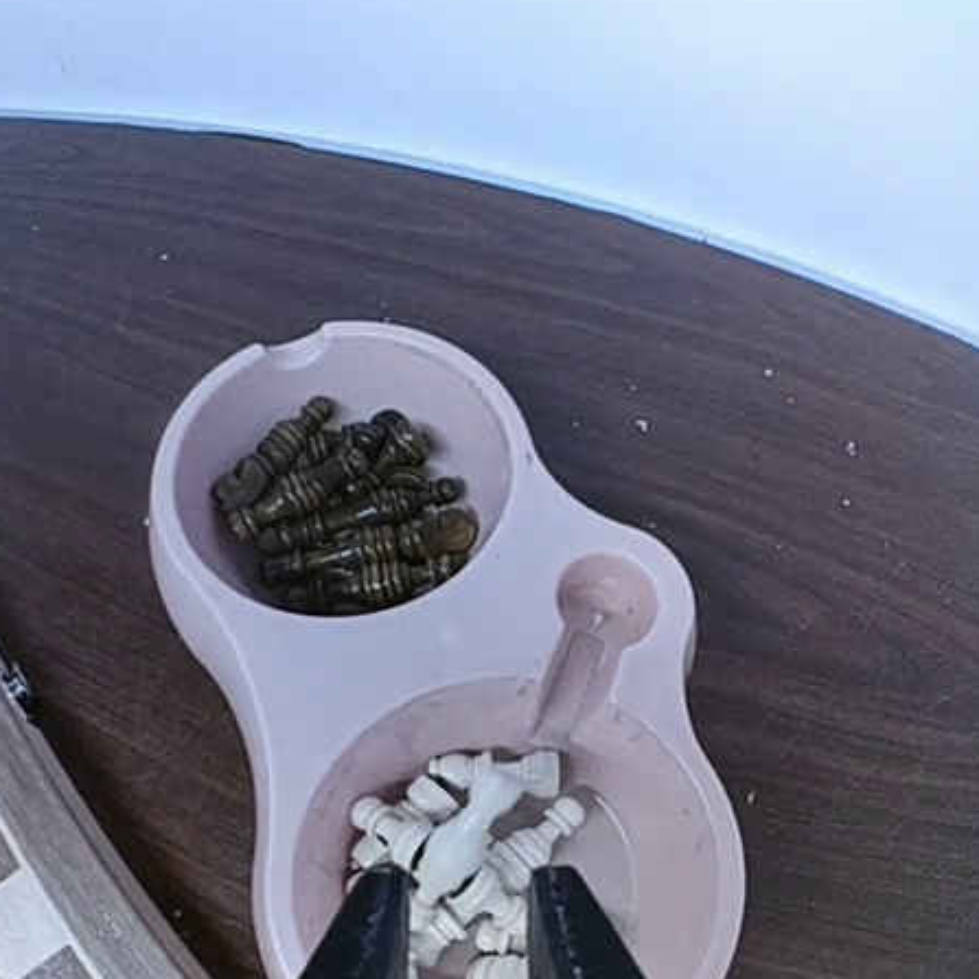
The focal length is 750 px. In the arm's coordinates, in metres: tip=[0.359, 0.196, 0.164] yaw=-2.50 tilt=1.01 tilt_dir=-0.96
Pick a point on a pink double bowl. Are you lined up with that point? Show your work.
Pink double bowl: at (557, 642)
Going straight down, the gripper lands at: (450, 926)
Offset right in the image ≈ 0.033 m
Offset up in the image ≈ 0.084 m
Image right, in the arm's axes = (cos(yaw), sin(yaw)) = (cos(-2.50), sin(-2.50)) = (-0.801, -0.598)
Image up, in the arm's axes = (-sin(yaw), cos(yaw)) = (0.598, -0.801)
Move = offset right × image right + offset up × image up = 0.033 × (-0.801, -0.598) + 0.084 × (0.598, -0.801) = (0.024, -0.087) m
Goal = tip + move = (0.359, 0.196) + (0.024, -0.087) = (0.383, 0.109) m
Length of the move = √(0.024² + (-0.087)²) = 0.090 m
Lined up (within 0.02 m)? 0.090 ≥ 0.02, so no
